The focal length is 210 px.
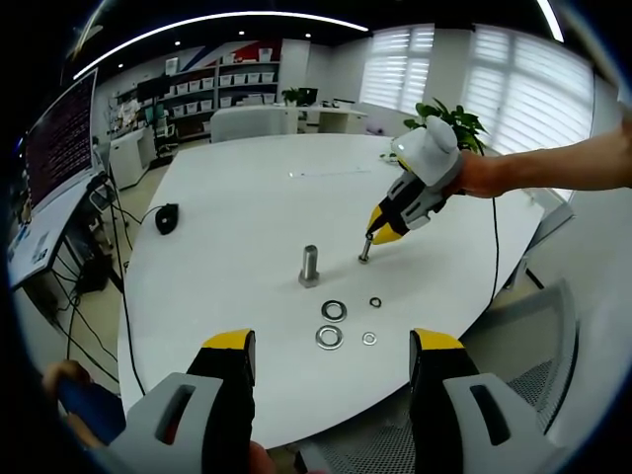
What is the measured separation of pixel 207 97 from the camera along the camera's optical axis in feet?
9.689

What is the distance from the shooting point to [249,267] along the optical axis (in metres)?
0.334

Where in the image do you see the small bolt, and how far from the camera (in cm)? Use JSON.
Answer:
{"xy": [363, 255], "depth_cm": 36.4}

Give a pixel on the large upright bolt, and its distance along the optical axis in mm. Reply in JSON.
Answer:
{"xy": [309, 266], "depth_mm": 296}

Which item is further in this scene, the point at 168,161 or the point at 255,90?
the point at 255,90

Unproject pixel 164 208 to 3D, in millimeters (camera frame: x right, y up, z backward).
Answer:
(-377, 77, -381)

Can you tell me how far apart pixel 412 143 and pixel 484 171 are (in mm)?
106

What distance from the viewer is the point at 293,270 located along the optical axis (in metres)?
0.340

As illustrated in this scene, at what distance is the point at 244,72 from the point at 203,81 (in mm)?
847

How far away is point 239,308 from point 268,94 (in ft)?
15.066

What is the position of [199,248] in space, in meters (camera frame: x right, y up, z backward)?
(-0.239, -0.012, -0.349)

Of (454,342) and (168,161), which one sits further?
(168,161)

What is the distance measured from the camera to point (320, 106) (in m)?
2.841

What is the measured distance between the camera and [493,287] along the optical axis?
344 millimetres

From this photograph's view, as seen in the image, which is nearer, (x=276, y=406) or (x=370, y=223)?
(x=276, y=406)

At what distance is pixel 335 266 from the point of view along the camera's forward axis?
35.7 cm

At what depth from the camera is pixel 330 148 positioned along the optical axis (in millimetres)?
912

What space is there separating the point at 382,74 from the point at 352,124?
1493 millimetres

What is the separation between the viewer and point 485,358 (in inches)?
10.08
